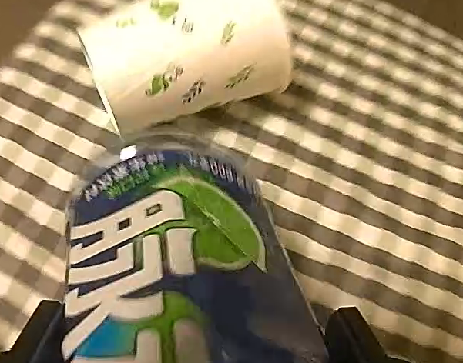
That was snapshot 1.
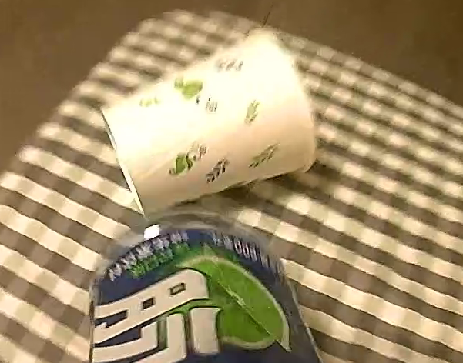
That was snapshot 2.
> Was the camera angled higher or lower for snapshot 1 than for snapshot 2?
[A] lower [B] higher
A
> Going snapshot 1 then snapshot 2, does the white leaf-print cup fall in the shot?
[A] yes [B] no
A
